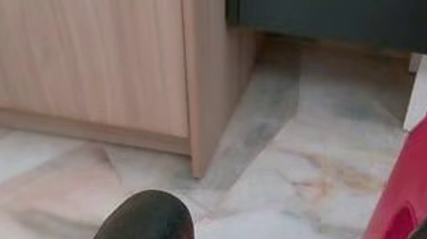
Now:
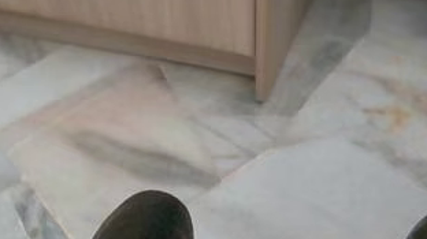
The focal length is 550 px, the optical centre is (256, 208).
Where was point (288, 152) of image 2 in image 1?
[222, 223]
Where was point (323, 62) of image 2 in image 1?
[255, 141]
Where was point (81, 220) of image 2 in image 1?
out of view
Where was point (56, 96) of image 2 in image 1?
[4, 177]
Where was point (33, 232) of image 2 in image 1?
out of view
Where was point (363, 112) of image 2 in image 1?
[292, 185]
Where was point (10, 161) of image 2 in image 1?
out of view
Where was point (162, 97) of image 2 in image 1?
[105, 176]
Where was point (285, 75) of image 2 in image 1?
[220, 154]
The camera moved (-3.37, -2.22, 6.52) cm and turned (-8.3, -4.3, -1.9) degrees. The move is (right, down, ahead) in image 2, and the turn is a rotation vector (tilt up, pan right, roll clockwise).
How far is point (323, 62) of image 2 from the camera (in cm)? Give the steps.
Same point in image 1: (255, 141)
Lens distortion: small
Corrected for the turn = (255, 141) rotated by (8.3, 4.3, 1.9) degrees = (301, 58)
Disparity in x = 301 - 323 = -22 px
Pixels from centre = 301 - 256 = 45 px
Depth = (focal length · move right - pixels from centre · move ahead) / disparity = (550 · (-3.37) - 45 · 6.52) / (-22) = (-1853.5 - 293.4) / (-22) = -2146.9 / (-22) = 97.6 cm
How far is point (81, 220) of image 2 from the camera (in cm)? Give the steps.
Same point in image 1: out of view, so can't triangulate
Estimated depth ≈ 75.5 cm
